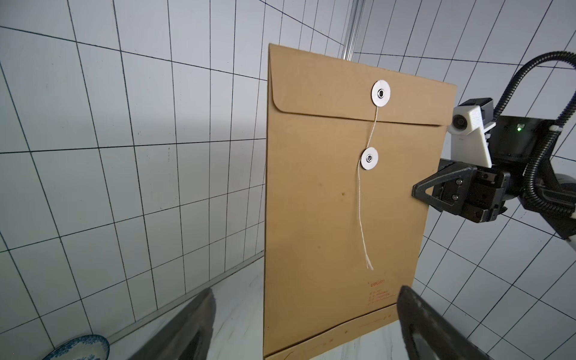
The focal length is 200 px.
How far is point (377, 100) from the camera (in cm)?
20.3
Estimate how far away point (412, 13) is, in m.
0.604
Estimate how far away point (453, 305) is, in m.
0.679
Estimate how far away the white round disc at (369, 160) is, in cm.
20.9
